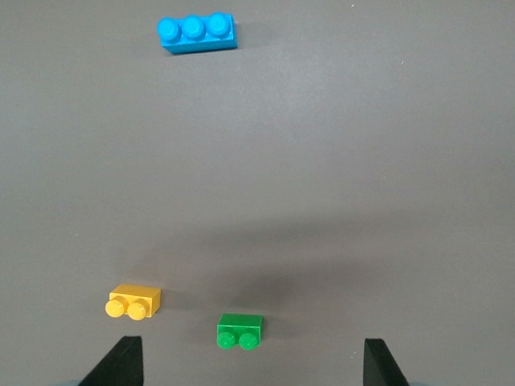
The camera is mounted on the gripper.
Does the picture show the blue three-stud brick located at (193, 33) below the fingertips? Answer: no
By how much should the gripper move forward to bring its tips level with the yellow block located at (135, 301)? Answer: 35.9 cm
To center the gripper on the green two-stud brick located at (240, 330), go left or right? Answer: left
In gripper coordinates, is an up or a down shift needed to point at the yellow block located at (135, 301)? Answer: down
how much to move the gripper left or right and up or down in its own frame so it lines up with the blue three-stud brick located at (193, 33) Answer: left 9.7 cm, then up 24.8 cm
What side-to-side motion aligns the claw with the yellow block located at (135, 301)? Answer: left 19.5 cm
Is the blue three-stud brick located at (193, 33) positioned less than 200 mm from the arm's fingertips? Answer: no
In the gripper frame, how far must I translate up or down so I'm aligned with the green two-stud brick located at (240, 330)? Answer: down 15.1 cm
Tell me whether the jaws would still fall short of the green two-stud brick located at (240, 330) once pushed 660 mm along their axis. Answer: no
